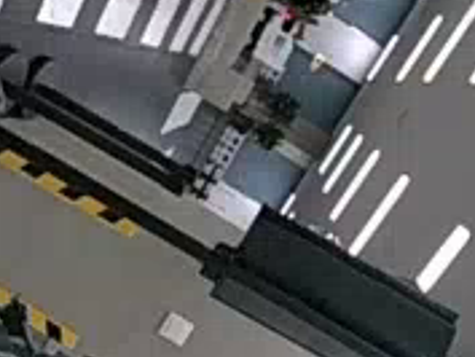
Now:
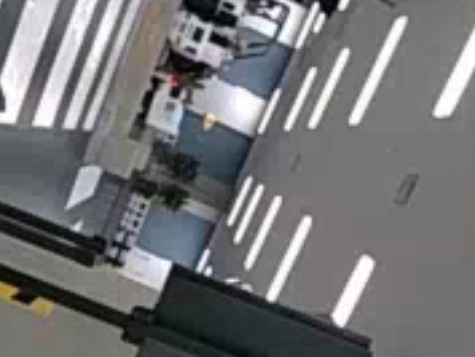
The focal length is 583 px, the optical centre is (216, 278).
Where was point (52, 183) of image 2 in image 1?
[151, 105]
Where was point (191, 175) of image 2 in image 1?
[289, 116]
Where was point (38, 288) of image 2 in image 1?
[125, 209]
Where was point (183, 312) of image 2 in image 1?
[267, 256]
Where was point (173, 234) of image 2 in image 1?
[260, 174]
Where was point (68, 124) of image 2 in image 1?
[175, 47]
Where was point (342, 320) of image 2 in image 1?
[425, 287]
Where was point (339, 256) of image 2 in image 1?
[433, 223]
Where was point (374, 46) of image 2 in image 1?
out of view
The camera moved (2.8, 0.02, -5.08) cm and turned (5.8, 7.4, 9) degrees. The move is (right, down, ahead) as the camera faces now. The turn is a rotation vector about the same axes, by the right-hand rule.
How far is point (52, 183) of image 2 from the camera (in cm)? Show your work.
In image 1: (151, 105)
Lens distortion: small
Without the rotation = (151, 105) rotated by (-5.8, -7.4, -9) degrees = (54, 182)
Parallax in x = 54 - 52 = 2 px, too small to triangulate
Depth by eye ≈ 507.4 cm
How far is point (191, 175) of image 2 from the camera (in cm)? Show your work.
In image 1: (289, 116)
Lens distortion: small
Without the rotation = (289, 116) rotated by (-5.8, -7.4, -9) degrees = (192, 175)
Parallax in x = 192 - 191 = 1 px, too small to triangulate
Depth by eye ≈ 1135.7 cm
